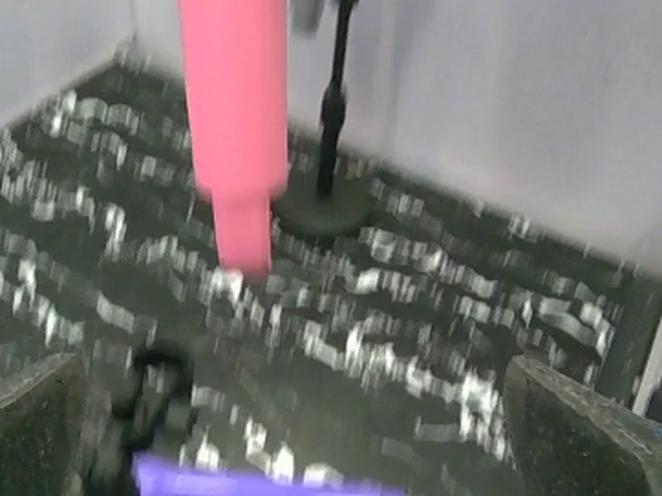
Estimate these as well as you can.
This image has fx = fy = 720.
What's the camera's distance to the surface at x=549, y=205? 80.6 cm
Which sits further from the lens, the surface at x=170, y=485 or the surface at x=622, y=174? the surface at x=622, y=174
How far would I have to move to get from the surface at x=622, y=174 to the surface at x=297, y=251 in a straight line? 34.6 cm
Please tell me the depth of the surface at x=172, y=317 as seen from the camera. 66.2 cm
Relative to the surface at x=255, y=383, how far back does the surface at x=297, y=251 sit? 11.7 cm
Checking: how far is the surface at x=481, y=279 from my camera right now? 73.7 cm
